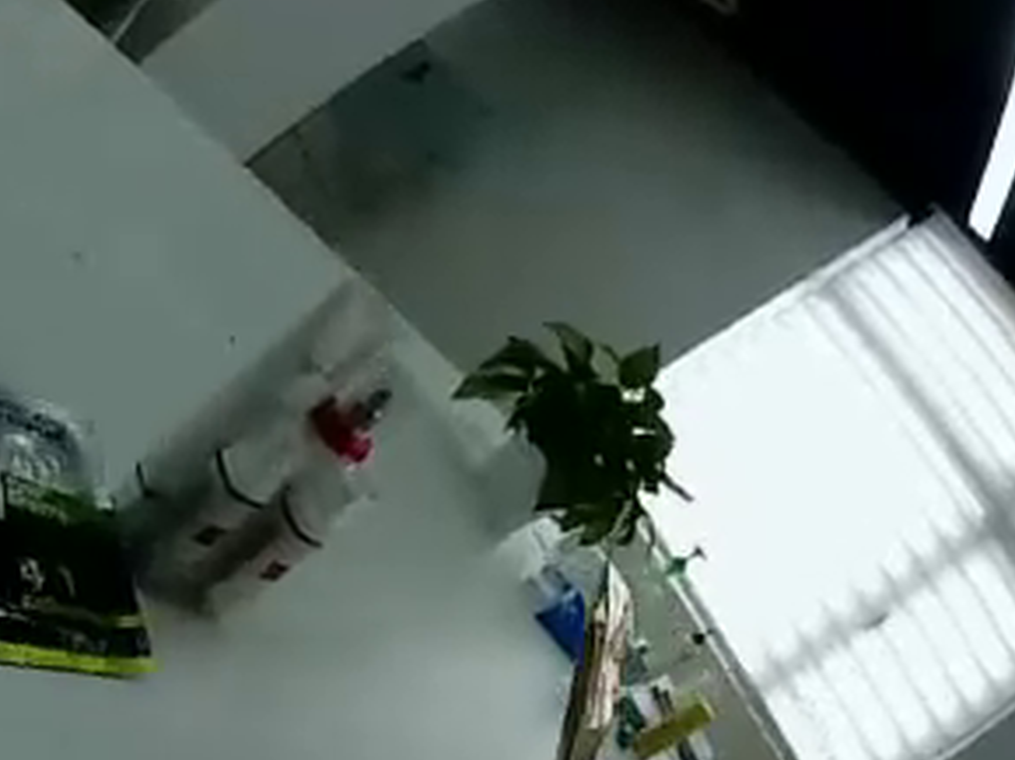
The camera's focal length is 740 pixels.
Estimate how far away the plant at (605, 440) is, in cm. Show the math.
True size ~ 30.5 cm
Edges: (538, 345), (643, 494)
Apparent size = sqrt((643 - 538)**2 + (494 - 345)**2) = 182 px
Depth = focal length * true size / apparent size = 740 * 30.5 / 182 = 124.0 cm
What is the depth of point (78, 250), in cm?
44.9
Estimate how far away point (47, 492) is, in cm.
29.9
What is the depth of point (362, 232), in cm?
309.4
